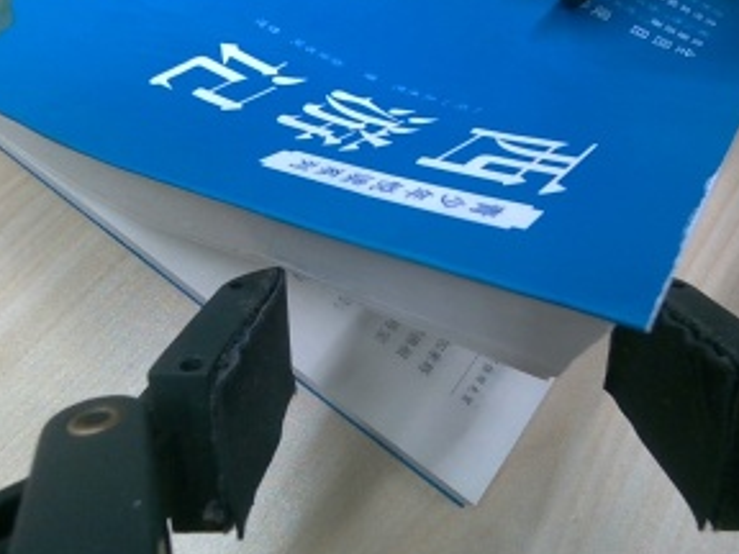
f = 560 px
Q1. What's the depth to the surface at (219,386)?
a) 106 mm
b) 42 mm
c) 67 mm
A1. c

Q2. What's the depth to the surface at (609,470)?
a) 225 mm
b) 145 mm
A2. b

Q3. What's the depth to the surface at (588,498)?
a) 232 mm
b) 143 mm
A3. b

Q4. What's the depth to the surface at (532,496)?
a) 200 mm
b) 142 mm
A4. b

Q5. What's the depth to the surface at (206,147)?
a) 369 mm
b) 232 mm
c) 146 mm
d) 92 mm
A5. d

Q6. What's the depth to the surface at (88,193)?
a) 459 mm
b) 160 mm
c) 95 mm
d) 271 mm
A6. b

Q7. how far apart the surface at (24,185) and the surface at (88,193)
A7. 22 mm.

